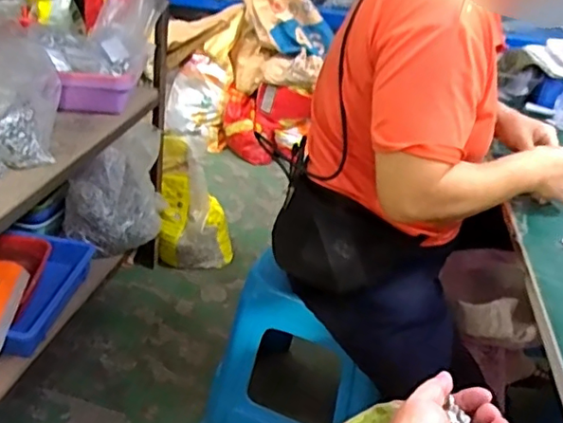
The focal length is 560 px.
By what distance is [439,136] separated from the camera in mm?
786

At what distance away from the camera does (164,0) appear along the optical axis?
4.722 feet

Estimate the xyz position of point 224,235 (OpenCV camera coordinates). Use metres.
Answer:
(-0.197, 0.083, 1.919)

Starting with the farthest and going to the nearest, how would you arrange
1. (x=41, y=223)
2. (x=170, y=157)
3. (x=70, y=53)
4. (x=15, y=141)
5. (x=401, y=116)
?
(x=170, y=157)
(x=41, y=223)
(x=70, y=53)
(x=15, y=141)
(x=401, y=116)

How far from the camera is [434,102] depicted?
770 mm

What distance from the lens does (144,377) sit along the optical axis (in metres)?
1.407

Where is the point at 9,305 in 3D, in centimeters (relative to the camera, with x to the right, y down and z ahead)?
(-58.2, 20.0, 114.2)

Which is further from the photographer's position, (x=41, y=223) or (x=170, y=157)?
(x=170, y=157)

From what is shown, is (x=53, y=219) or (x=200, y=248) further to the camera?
(x=200, y=248)

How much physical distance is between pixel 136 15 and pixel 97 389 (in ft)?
3.122

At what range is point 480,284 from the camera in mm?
1192

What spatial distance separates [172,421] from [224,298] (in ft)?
1.734

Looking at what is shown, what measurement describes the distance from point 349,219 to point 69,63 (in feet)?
2.787

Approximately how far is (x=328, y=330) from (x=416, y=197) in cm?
35.9

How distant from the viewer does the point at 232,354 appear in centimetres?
113.6

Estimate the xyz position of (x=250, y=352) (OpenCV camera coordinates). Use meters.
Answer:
(-0.061, 0.282, 1.109)

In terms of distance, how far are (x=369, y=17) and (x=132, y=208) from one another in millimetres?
924

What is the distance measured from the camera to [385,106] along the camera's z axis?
30.58 inches

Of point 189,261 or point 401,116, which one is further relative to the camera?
point 189,261

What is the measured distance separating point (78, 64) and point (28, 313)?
61.4cm

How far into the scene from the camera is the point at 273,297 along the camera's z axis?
106.5 cm

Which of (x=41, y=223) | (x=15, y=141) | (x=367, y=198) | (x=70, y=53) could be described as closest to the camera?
(x=367, y=198)

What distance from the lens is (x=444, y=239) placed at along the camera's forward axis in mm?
981
